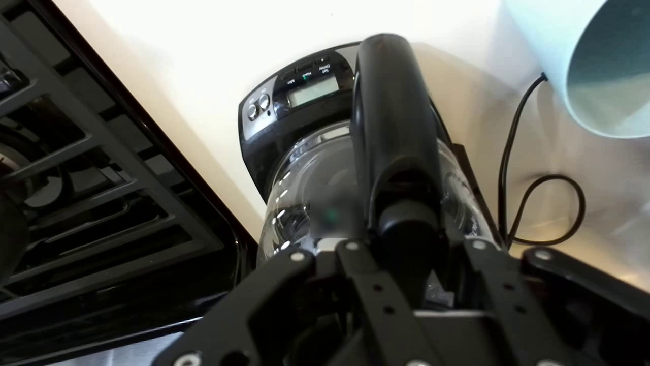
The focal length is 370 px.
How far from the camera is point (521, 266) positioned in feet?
0.390

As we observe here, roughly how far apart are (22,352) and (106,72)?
1.347 ft

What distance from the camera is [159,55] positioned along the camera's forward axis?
28.9 centimetres

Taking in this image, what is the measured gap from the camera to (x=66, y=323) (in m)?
0.490

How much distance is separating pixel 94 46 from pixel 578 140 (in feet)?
1.344

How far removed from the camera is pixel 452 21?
0.270 m

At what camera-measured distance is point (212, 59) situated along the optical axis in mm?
290

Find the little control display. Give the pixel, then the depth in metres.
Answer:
(313, 92), 0.257 metres

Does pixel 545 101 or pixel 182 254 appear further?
pixel 182 254

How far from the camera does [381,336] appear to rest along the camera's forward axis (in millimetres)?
77

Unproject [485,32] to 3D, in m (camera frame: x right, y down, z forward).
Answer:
(0.116, -0.113, 0.274)

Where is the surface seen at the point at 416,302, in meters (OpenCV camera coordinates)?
(0.035, 0.046, 0.147)

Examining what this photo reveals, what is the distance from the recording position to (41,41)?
0.284m

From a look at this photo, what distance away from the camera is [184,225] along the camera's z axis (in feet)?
1.204

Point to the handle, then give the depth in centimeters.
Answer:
(396,112), 14.4 centimeters

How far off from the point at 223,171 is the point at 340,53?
0.540 feet

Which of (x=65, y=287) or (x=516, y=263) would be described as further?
(x=65, y=287)

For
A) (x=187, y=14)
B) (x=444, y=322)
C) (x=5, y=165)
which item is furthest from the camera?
(x=5, y=165)

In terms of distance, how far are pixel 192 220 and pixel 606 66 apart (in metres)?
0.341
